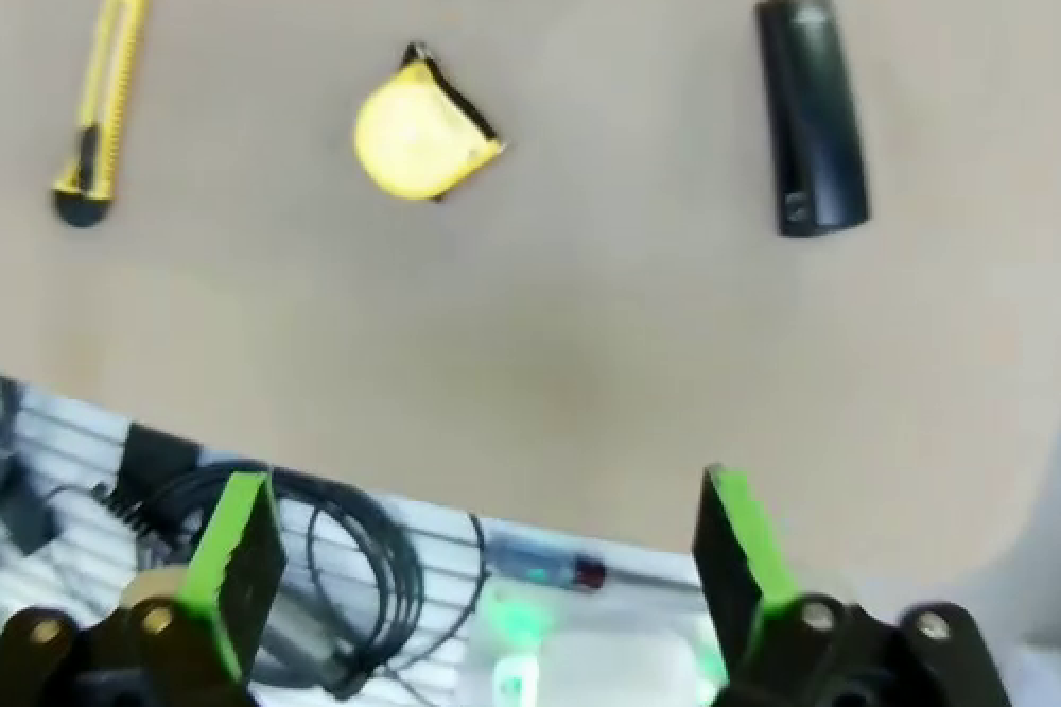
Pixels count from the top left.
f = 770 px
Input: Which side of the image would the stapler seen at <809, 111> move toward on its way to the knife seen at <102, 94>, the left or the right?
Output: Left.
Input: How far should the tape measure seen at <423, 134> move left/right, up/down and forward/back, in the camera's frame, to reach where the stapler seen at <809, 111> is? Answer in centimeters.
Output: Right by 17.3 centimetres; up by 0.8 centimetres; back by 4.0 centimetres.
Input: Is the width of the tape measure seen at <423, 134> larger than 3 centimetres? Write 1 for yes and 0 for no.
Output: 1
